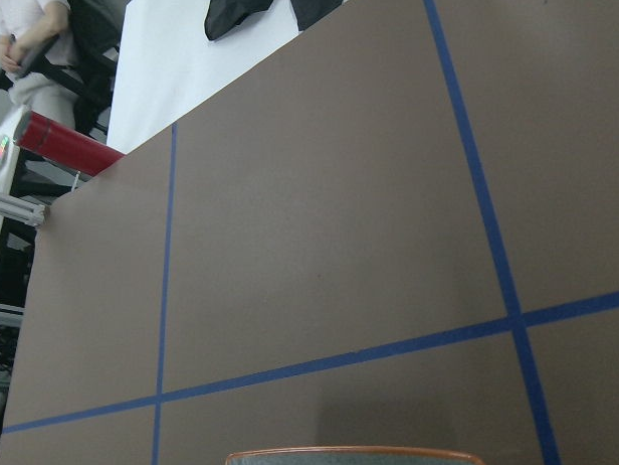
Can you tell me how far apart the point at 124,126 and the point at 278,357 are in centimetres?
80.5

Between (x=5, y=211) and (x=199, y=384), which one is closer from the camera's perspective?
(x=199, y=384)

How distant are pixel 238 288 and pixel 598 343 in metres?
0.340

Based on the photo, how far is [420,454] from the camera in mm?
286

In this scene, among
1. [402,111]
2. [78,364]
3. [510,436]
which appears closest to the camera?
[510,436]

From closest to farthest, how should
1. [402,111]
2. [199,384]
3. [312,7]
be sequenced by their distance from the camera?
[402,111], [199,384], [312,7]

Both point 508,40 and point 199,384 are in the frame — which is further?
point 199,384

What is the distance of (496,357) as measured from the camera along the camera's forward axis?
33.2 centimetres

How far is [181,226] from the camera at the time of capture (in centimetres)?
61.5

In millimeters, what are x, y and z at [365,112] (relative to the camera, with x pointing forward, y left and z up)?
(478, -57, 123)

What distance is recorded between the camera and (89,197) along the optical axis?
2.644ft

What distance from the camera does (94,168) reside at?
0.828 meters

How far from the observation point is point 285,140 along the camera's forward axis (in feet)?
1.769

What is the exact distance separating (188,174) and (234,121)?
0.326 feet

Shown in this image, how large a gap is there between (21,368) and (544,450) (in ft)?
2.588

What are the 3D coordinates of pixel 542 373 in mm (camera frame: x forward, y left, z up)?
(312, -156, -95)

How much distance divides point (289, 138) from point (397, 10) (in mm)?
176

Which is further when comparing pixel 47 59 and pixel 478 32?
pixel 47 59

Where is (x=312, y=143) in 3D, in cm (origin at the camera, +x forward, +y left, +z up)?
(51.2, -0.3, 9.8)

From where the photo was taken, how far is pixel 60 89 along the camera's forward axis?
2086 millimetres

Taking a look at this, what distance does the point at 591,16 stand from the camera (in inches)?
14.28

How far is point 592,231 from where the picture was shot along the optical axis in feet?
1.048

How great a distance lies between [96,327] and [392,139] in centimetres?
49.6
